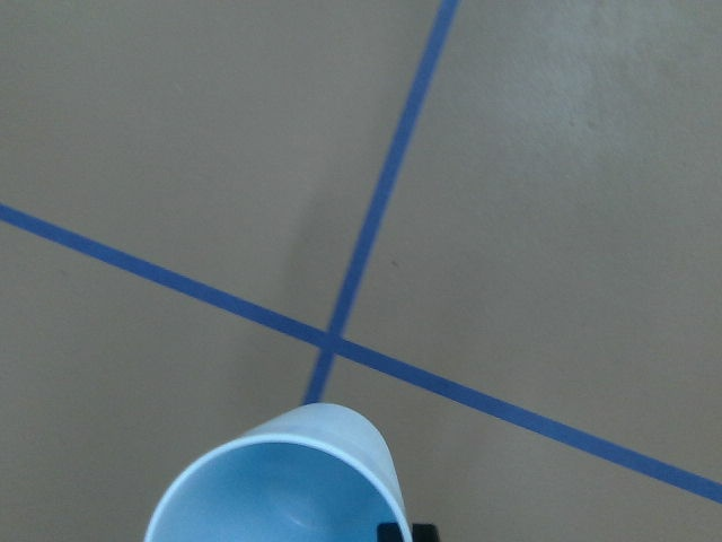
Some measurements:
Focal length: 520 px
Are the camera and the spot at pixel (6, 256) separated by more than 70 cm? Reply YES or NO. NO.
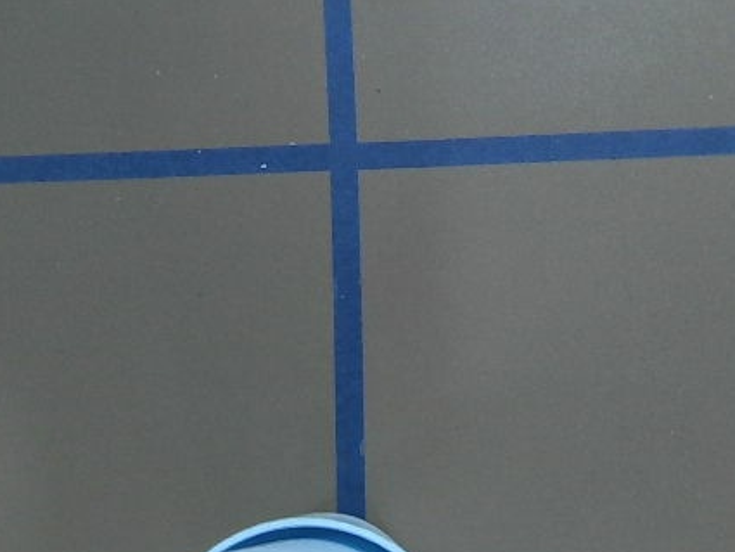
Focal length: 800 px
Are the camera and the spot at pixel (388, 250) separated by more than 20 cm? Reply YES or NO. YES.
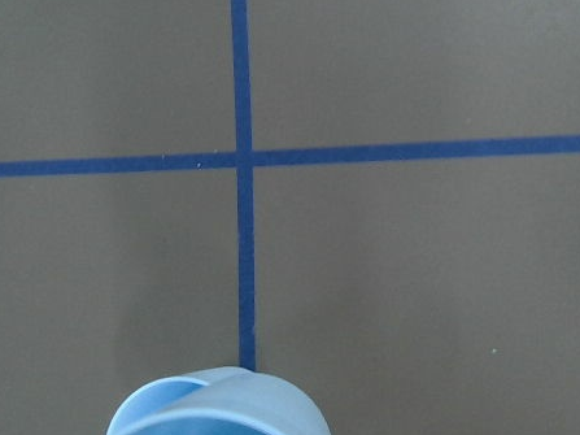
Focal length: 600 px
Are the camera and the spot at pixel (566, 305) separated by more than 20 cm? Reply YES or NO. YES.
